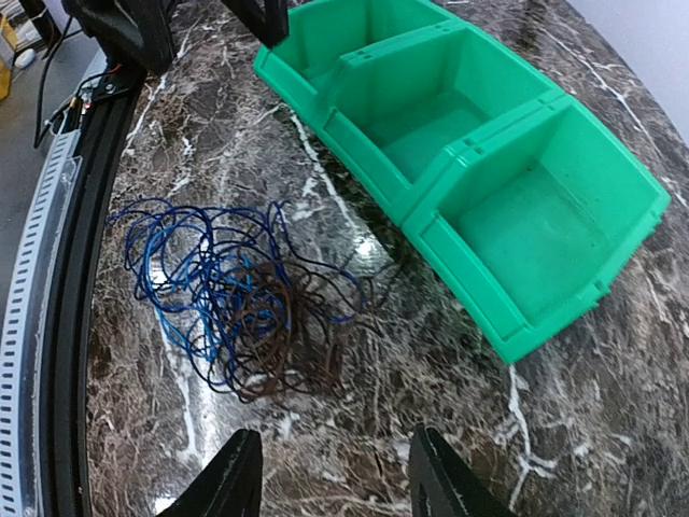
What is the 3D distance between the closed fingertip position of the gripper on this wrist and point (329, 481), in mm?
151

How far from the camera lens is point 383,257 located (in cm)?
27.7

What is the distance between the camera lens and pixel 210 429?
0.754 feet

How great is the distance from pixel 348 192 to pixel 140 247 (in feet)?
0.61

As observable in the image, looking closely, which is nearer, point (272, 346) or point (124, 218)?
point (272, 346)

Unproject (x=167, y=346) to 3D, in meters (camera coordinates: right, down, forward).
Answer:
(-0.127, 0.066, 0.256)

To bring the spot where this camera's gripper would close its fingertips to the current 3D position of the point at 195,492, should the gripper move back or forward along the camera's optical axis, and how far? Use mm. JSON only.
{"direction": "back", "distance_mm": 33}

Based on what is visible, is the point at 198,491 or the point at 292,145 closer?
the point at 198,491

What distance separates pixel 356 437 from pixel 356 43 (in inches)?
15.77

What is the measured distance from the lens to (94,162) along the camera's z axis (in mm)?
346

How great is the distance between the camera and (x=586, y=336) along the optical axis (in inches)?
9.39

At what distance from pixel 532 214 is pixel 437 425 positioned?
18.8cm

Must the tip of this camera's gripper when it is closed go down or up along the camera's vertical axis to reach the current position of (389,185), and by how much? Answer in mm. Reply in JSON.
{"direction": "up", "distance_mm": 104}

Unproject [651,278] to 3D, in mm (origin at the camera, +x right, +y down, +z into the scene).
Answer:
(291, 17, 252)

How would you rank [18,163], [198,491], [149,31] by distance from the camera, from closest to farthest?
[198,491] < [149,31] < [18,163]

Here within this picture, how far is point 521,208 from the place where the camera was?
0.28 m

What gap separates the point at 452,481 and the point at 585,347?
0.24 meters

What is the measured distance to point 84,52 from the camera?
1.541 feet

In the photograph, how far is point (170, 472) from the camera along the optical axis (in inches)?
8.50

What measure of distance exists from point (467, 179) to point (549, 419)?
180 millimetres

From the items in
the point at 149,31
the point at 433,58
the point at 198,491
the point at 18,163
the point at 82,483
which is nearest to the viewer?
the point at 198,491

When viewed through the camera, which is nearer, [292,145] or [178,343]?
[178,343]

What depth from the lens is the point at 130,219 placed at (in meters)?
0.31

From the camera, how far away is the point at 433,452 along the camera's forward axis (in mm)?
76

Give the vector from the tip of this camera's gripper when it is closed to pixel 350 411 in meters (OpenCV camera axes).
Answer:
(0.010, 0.049, 0.138)

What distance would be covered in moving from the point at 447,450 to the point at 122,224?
1.087 feet

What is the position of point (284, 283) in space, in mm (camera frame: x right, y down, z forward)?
(-37, 18, 270)
